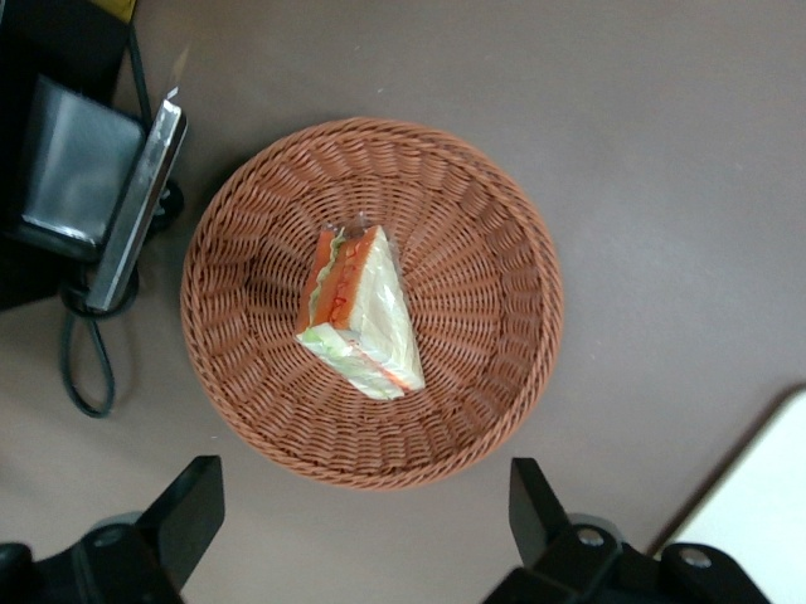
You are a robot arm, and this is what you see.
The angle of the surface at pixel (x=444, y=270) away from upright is 82 deg.
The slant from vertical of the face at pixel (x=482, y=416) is 25 deg.
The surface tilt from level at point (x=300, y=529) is 0 deg.
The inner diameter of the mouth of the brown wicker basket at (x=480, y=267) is 273 mm.
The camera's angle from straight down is 13 deg.
